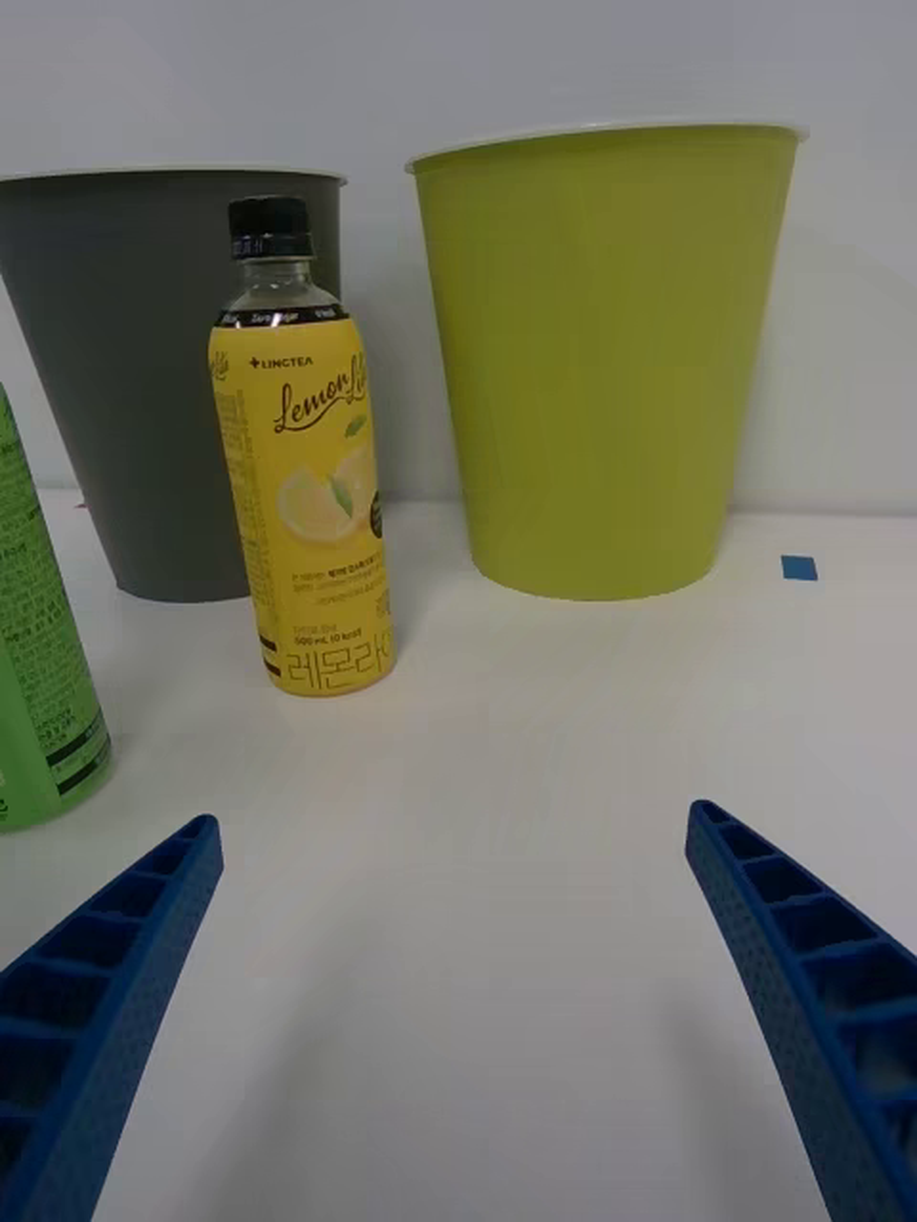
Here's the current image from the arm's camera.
If you walked around to the far side and faced the camera, would the green bottle at (56,739) be on your left or right relative to the yellow bottle at (291,392)? Return JSON. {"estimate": "right"}
If the green bottle at (56,739) swapped spots with whatever lies at the centre of the frame, would the green bottle at (56,739) head left or right? Return JSON. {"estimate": "right"}
